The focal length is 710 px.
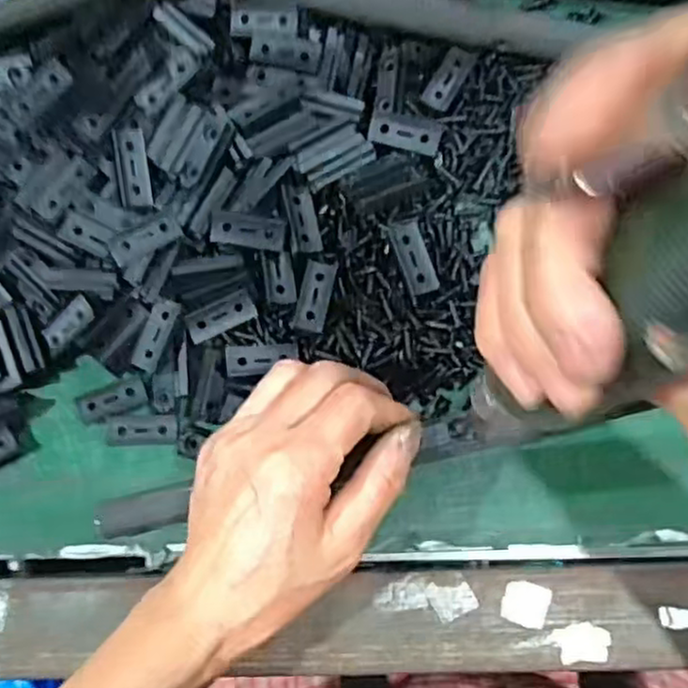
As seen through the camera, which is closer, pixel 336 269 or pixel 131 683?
pixel 131 683

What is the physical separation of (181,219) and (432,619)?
0.22m

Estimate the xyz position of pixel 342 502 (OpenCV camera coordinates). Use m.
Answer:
(-0.002, 0.064, 0.278)

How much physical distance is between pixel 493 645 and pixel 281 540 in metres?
0.12

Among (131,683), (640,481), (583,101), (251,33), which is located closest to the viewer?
(583,101)

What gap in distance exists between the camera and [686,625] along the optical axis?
0.32 m

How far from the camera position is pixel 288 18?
37.6 centimetres

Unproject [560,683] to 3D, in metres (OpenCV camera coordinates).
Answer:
(0.149, 0.238, 0.483)

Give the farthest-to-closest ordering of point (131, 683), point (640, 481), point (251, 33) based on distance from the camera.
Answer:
point (251, 33)
point (640, 481)
point (131, 683)

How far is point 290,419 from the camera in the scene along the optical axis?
0.28 meters

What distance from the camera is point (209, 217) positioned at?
0.34m

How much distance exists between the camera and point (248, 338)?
0.35 m

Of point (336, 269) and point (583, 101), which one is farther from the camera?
point (336, 269)

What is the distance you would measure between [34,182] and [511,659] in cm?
31.5

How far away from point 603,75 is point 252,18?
0.899 feet

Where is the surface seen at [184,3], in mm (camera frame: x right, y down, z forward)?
(-82, -164, 373)

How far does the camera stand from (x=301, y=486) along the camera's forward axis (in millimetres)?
258

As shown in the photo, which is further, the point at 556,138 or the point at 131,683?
the point at 131,683

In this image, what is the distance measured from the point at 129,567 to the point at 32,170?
0.651 feet

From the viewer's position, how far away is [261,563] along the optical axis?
0.26 metres

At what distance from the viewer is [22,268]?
1.110 feet

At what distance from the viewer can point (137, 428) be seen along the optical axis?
1.105 feet

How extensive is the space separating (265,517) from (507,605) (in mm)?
131
